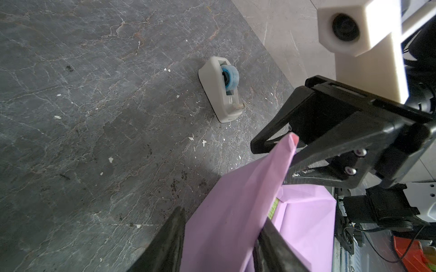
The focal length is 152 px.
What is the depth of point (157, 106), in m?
0.240
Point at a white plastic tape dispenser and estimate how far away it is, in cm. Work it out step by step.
Pixel: (220, 89)
Opposite edges: (207, 96), (238, 81)
Span in the image = sqrt((238 - 207)**2 + (96 - 81)**2) = 34 px
Physical span ~ 6.7 cm
Depth = focal length * physical span / span in the image = 152 * 6.7 / 34 = 30.0 cm
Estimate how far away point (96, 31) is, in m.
0.229
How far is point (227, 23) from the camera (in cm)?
49.2
